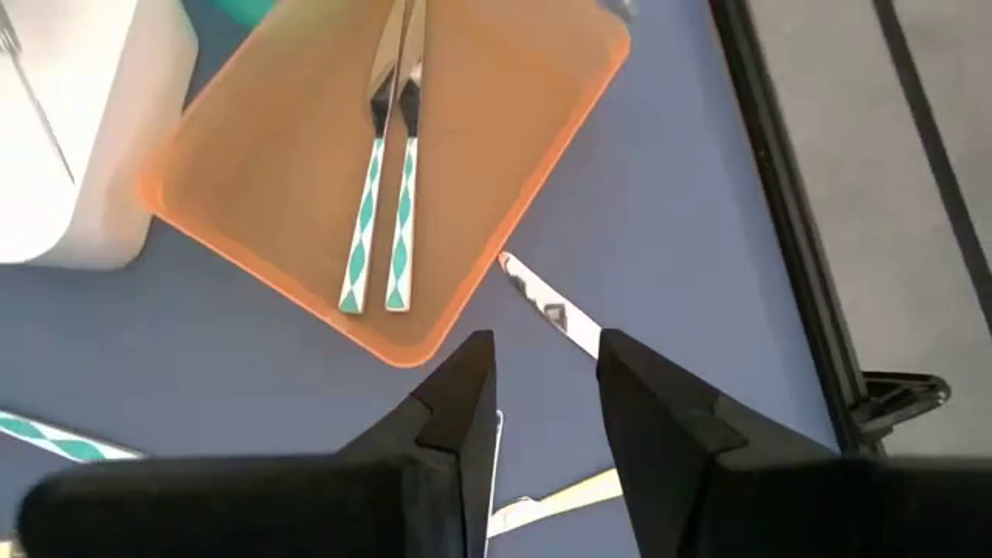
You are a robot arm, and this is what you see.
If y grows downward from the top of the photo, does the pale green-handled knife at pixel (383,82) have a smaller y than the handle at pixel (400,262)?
Yes
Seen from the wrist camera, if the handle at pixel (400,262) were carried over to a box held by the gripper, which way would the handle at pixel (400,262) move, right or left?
Right
